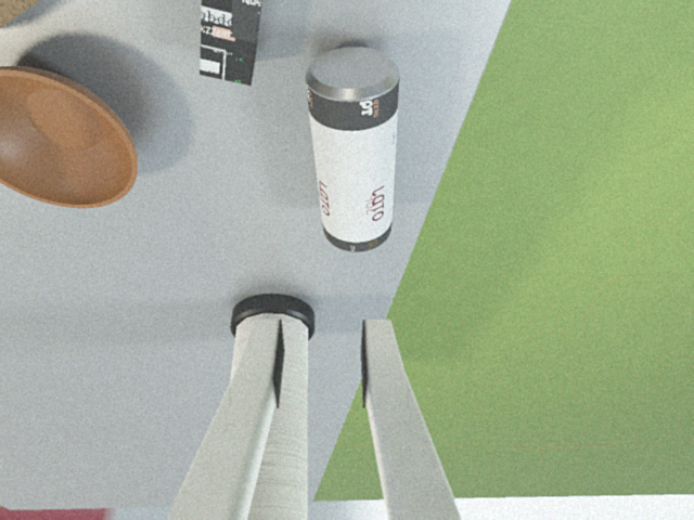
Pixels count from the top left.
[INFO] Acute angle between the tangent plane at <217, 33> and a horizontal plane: 0 degrees
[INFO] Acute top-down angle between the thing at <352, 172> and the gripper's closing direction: 86 degrees
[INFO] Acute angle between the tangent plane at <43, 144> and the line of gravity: 57 degrees
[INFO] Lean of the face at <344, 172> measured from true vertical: 73 degrees
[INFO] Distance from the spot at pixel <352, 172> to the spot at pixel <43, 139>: 8.4in
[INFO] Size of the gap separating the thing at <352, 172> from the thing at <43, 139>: 4.4in
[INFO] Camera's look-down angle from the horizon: 39 degrees
